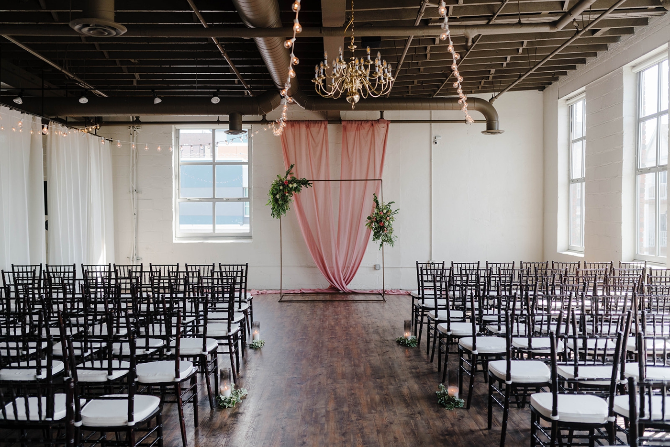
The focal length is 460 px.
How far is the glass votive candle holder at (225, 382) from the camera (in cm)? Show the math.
Opposite edges: (225, 367), (225, 396)
True size ≈ 27.8 cm
Apparent size = 396 - 367 = 29 px
Distance from the camera = focal length · true size / apparent size = 460 · 27.8 / 29 = 441.0 cm
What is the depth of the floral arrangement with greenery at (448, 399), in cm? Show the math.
Opposite edges: (438, 387), (463, 406)
True size ≈ 27.6 cm
Apparent size = √((463 - 438)² + (406 - 387)²) = 31 px
Distance from the camera = focal length · true size / apparent size = 460 · 27.6 / 31 = 409.5 cm
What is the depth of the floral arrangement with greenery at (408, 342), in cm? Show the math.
Opposite edges: (396, 341), (417, 339)
True size ≈ 27.4 cm
Apparent size = √((417 - 396)² + (341 - 339)²) = 21 px
Distance from the camera = focal length · true size / apparent size = 460 · 27.4 / 21 = 600.2 cm
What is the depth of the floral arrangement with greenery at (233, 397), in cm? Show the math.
Opposite edges: (220, 407), (242, 387)
True size ≈ 26.2 cm
Apparent size = √((242 - 220)² + (407 - 387)²) = 30 px
Distance from the camera = focal length · true size / apparent size = 460 · 26.2 / 30 = 401.7 cm
